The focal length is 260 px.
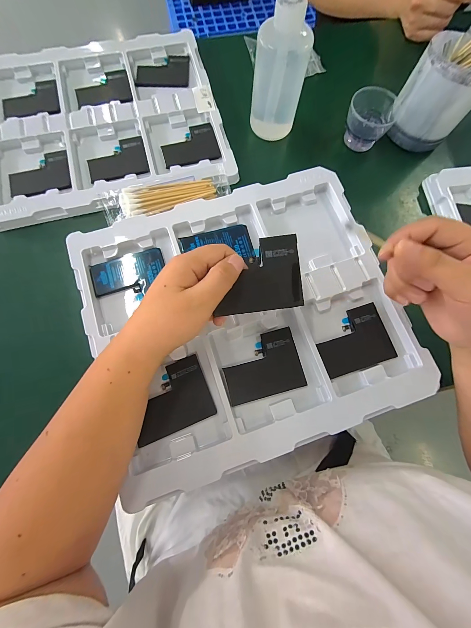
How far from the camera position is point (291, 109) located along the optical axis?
13.90 inches

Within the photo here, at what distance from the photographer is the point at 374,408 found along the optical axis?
24.8 centimetres

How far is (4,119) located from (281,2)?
1.228 feet

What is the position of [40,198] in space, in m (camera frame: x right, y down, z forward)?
(-0.245, -0.144, 0.328)

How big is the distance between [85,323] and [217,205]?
18.8 cm

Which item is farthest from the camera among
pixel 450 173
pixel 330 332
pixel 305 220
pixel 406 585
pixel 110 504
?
pixel 450 173

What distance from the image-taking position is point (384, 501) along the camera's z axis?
0.20 m

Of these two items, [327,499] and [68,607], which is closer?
[68,607]

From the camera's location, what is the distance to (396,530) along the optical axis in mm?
176

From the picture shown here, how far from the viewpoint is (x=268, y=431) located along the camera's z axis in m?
0.24

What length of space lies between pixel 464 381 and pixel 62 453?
0.34 m

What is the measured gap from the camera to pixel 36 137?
350mm

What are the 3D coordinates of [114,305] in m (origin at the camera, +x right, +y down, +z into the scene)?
(-0.133, -0.009, 0.287)

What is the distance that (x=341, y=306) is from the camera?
0.29 metres

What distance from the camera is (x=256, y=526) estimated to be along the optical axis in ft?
0.71

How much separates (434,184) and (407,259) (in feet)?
0.81

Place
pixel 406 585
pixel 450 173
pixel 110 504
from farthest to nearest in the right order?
1. pixel 450 173
2. pixel 110 504
3. pixel 406 585

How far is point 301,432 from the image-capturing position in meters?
0.24

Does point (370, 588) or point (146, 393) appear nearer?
point (370, 588)

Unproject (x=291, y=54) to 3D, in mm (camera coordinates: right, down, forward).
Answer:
(63, -291, 294)

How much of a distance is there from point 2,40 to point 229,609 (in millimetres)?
2509

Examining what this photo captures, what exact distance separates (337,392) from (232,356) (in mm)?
109

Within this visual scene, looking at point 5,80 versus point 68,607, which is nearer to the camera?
point 68,607
